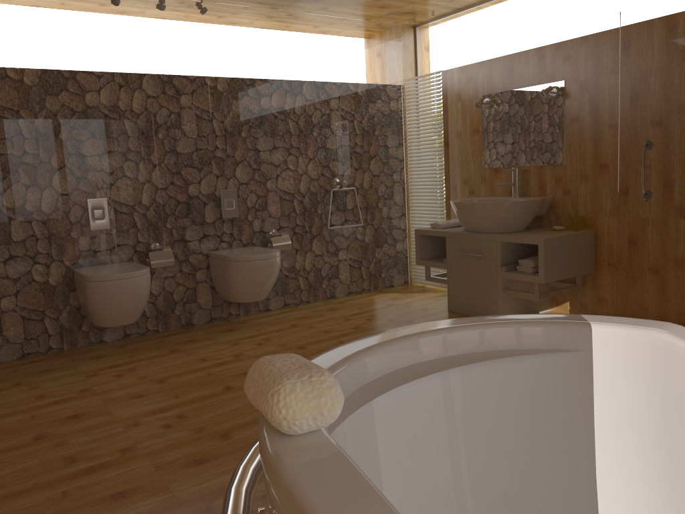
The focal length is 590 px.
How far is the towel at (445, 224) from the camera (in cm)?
436.5
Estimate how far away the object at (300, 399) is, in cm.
78.7
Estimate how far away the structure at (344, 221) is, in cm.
467.2
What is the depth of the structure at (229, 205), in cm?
421.5
